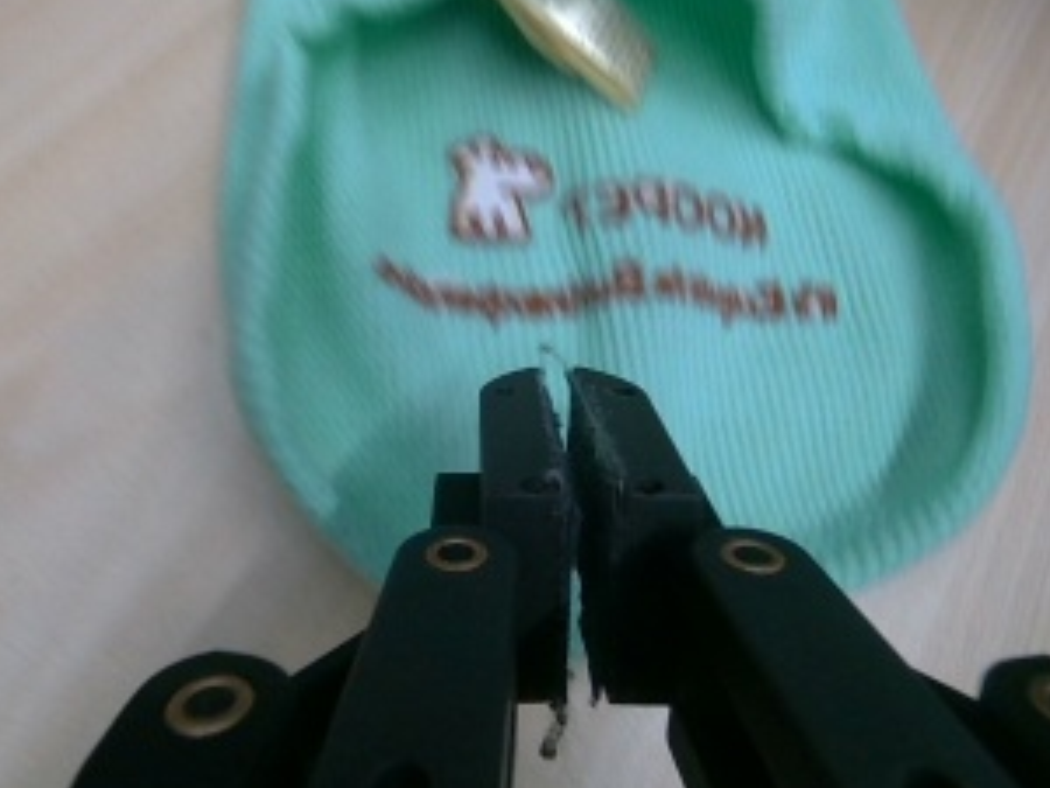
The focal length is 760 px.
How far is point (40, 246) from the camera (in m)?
0.134
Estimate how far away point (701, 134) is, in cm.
15.8
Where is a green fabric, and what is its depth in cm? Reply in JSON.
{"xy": [764, 264], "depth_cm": 15.0}
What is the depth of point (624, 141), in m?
0.154
